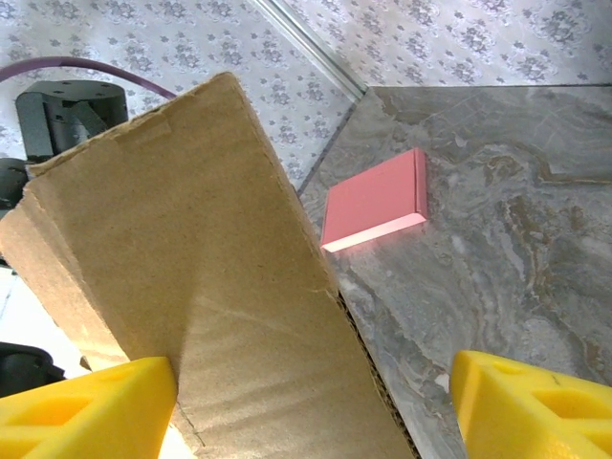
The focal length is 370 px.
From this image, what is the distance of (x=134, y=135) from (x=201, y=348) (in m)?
0.050

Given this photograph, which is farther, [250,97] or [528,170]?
[250,97]

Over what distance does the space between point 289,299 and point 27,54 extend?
742 mm

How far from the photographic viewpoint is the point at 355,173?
751 millimetres

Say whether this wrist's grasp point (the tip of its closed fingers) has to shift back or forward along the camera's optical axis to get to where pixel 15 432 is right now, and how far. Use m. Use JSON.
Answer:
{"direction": "back", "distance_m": 0.033}

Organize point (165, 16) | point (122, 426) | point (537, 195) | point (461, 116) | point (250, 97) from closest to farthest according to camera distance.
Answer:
1. point (122, 426)
2. point (537, 195)
3. point (461, 116)
4. point (165, 16)
5. point (250, 97)

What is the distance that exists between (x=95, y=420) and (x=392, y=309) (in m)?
0.508

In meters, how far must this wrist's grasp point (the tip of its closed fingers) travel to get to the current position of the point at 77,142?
0.264

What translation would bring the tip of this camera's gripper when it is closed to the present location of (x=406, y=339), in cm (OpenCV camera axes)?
(13.2, 11.2, 40.5)

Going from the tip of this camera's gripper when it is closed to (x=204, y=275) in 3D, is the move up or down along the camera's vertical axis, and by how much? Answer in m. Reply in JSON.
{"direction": "up", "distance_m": 0.025}

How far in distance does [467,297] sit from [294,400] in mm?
427

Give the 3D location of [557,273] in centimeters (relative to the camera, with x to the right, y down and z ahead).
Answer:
(27.0, 4.7, 40.0)

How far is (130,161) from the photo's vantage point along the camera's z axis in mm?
76

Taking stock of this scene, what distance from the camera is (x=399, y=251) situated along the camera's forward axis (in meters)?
0.578

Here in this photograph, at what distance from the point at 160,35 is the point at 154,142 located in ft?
2.380

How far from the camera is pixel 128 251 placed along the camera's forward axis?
0.270 ft

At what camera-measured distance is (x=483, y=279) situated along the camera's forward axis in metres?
0.458

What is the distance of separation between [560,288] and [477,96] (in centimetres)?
34.9

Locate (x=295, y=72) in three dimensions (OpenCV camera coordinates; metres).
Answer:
(-0.025, -0.344, 0.811)

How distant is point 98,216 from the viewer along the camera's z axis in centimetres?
8.1

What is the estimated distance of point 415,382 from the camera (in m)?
0.462

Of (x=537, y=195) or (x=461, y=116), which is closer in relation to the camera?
(x=537, y=195)

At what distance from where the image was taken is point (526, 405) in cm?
6.4

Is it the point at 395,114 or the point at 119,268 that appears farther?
the point at 395,114

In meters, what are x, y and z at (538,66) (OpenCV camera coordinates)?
(0.308, -0.217, 0.491)

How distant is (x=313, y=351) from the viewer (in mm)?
85

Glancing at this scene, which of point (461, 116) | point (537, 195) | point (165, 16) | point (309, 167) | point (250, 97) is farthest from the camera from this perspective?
point (309, 167)
